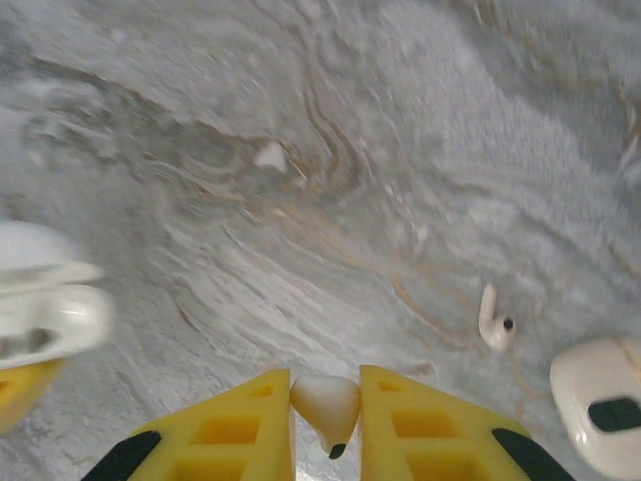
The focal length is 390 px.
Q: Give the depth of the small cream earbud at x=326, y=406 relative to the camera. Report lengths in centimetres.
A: 8.3
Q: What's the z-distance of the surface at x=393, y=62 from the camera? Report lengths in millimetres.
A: 237
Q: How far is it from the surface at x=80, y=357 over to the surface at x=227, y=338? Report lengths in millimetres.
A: 109
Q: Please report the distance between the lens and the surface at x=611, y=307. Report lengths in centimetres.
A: 18.1
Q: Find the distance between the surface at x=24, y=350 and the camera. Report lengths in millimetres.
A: 111
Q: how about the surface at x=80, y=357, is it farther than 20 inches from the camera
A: No.
